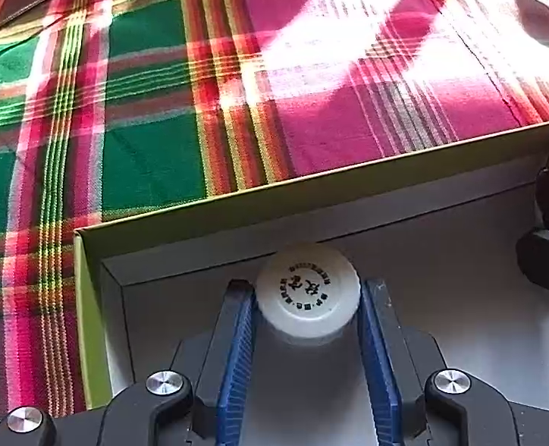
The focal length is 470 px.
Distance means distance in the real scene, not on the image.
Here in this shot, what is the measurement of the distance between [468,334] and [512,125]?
9.1 cm

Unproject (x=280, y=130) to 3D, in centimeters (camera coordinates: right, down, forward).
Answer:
(0.2, -3.3, 16.6)

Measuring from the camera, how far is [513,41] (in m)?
0.195

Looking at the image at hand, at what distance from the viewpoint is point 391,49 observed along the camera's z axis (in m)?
0.189

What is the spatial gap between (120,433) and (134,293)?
7.0cm

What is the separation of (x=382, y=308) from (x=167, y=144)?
0.098 meters

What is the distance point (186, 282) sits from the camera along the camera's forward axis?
0.447ft

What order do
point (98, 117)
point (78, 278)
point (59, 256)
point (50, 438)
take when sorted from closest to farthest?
point (50, 438) < point (78, 278) < point (59, 256) < point (98, 117)

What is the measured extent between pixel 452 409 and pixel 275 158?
10.8 centimetres

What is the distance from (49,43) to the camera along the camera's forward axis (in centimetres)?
19.7

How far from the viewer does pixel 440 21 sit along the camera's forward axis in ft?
0.658

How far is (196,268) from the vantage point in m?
0.136

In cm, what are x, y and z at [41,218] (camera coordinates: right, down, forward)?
(-8.2, 0.0, 15.0)

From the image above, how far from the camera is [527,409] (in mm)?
72

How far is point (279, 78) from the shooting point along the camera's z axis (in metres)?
0.178

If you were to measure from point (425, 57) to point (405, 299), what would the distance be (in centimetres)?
11.2

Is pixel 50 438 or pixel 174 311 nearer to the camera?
pixel 50 438

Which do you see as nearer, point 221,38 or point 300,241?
point 300,241

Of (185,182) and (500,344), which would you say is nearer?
(500,344)

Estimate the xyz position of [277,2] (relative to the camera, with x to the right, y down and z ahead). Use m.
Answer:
(0.000, -0.104, 0.204)

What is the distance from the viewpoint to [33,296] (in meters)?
0.136

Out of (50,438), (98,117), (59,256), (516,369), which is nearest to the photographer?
(50,438)

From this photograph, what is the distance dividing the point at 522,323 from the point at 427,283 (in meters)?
0.034
